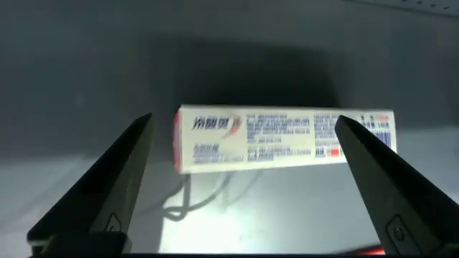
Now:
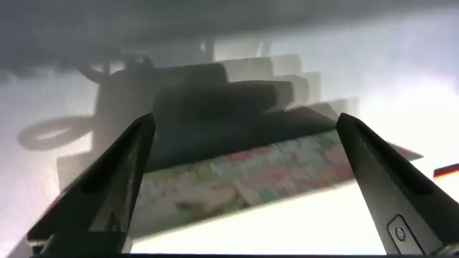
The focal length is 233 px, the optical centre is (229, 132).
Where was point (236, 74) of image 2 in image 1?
[280, 175]
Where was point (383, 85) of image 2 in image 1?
hidden
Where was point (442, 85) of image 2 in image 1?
hidden
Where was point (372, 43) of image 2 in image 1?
hidden
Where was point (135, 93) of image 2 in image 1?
[224, 182]
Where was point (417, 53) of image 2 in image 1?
hidden
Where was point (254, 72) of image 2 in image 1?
[290, 175]
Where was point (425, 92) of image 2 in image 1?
hidden
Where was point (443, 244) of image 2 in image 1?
on the gripper
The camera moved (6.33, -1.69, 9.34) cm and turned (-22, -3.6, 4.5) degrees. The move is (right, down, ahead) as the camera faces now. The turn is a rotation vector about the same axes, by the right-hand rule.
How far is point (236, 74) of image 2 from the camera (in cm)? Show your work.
Match in image 1: (280, 175)
Lens distortion: small
Corrected for the turn = (280, 175) rotated by (22, 3.6, -4.5) degrees = (296, 80)
Disparity in x = 296 − 236 = 60 px
Pixels from centre = 296 − 229 = 67 px
Depth = (focal length × move right − pixels from centre × move ahead) ÷ disparity = (233 × 6.33 − 67 × 9.34) ÷ 60 = (1474.89 − 625.78) ÷ 60 = 849.11 ÷ 60 = 14.2 cm
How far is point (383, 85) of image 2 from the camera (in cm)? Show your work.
Match in image 1: hidden, so can't triangulate
Depth by eye ≈ 16.7 cm
